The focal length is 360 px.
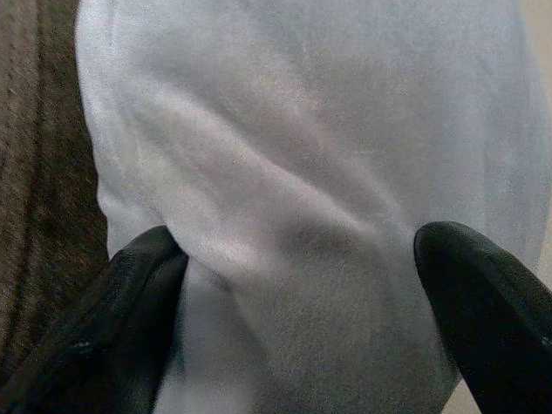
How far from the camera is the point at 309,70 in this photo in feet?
0.293

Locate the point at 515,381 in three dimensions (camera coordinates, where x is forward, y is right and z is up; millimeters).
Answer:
(67, 45, -33)

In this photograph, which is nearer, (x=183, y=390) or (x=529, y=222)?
(x=183, y=390)

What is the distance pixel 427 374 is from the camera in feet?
0.293

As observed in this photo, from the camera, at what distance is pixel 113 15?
3.54 inches

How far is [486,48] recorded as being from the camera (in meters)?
0.111

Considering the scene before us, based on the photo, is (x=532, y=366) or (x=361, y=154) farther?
(x=361, y=154)

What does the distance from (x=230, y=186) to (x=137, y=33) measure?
0.044 metres

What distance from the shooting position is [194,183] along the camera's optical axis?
0.287 ft

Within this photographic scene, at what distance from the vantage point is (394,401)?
88mm

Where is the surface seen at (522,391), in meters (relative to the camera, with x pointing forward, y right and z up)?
(0.065, 0.045, -0.034)

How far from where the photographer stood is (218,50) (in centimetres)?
8.5

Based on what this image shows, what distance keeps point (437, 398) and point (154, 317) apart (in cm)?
7.2

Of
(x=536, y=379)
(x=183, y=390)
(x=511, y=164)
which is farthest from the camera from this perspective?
(x=511, y=164)

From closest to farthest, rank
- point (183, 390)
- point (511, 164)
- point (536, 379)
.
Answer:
point (536, 379) < point (183, 390) < point (511, 164)

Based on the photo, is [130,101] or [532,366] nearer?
[532,366]

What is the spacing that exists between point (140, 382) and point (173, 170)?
0.047 metres

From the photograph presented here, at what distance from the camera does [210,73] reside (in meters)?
0.085

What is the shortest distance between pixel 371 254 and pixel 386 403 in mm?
36

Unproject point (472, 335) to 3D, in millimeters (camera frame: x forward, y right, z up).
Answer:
(77, 42, -28)

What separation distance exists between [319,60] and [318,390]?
8.1 centimetres

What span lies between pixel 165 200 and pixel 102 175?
0.022 metres

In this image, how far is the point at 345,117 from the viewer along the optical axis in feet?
0.304
